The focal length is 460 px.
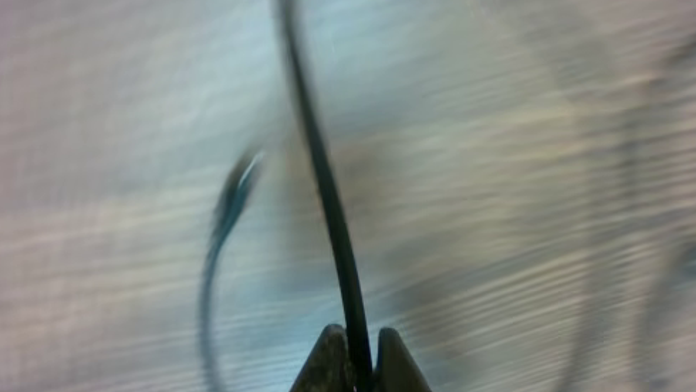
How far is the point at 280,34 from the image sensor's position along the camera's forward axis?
0.647 feet

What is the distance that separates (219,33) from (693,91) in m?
0.224

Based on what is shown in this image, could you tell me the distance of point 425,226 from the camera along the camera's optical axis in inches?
8.52

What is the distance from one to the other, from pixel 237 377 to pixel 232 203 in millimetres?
84

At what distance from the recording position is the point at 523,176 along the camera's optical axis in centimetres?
21.5

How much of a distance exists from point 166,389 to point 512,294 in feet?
0.564

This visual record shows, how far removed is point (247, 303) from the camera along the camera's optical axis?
8.60 inches

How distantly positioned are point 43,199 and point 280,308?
11.3 cm

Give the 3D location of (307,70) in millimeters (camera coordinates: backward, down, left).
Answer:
(-200, -55, 17)

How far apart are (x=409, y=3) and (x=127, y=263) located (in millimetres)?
170

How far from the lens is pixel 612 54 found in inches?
8.12

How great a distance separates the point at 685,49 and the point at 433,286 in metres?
0.166

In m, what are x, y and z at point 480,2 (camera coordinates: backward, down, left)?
(-0.199, -0.086, -0.059)

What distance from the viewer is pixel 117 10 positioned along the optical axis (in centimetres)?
19.2

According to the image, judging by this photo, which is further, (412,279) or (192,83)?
(412,279)

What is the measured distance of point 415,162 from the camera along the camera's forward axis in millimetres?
211

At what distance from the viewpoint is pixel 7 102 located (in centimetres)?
19.6

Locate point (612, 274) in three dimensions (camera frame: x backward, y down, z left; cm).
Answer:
(-22.7, 4.0, -13.4)

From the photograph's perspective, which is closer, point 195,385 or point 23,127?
point 23,127

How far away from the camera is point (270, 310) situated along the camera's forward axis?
22.0 centimetres
